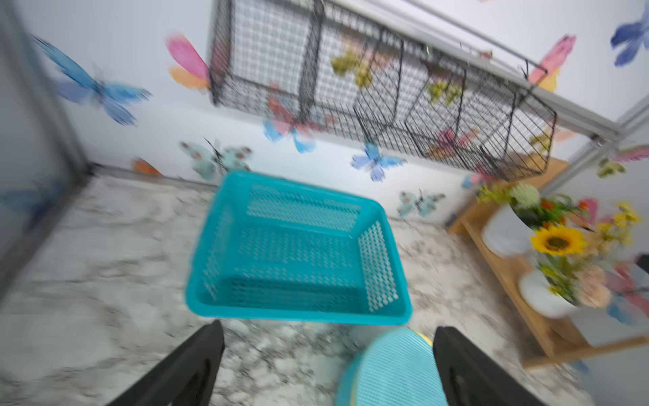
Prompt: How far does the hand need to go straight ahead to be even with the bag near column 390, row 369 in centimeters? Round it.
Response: 13

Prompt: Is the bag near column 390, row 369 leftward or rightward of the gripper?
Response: right

